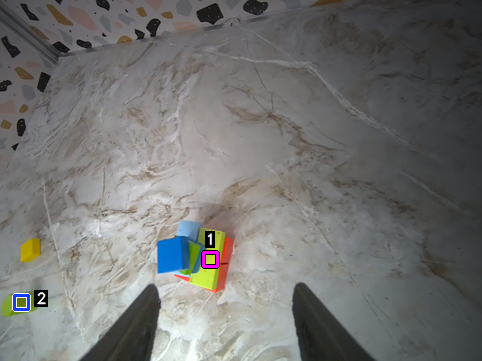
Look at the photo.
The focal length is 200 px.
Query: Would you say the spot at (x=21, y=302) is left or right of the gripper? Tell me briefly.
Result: For the spot at (x=21, y=302), it's left.
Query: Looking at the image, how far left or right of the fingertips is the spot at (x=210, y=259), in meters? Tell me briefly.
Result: Looks like 0.017 m to the left.
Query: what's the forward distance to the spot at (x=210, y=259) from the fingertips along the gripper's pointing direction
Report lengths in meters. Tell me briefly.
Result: Roughly 0.109 m.
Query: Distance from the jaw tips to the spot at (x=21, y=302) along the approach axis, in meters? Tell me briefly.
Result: Around 0.149 m forward.
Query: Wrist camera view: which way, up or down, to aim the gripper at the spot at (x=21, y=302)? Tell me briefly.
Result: Shift down.
